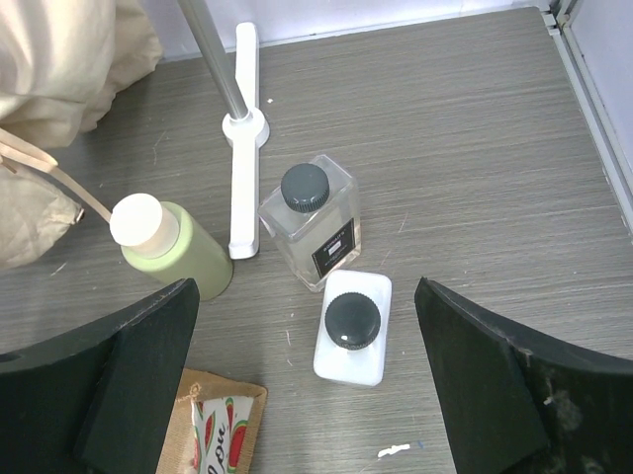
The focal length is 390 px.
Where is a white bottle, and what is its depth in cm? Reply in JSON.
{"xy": [350, 351], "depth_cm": 24.7}
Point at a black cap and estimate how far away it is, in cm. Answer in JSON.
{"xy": [352, 316], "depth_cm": 24.1}
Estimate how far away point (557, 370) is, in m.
0.064
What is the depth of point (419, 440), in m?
0.369
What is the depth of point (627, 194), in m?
0.432
